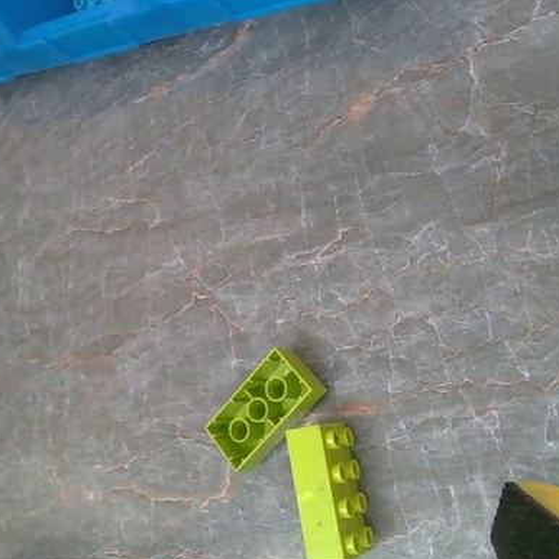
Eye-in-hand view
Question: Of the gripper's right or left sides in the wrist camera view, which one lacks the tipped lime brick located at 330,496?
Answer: left

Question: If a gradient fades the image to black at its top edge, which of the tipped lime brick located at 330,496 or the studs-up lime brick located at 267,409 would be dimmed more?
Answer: the studs-up lime brick

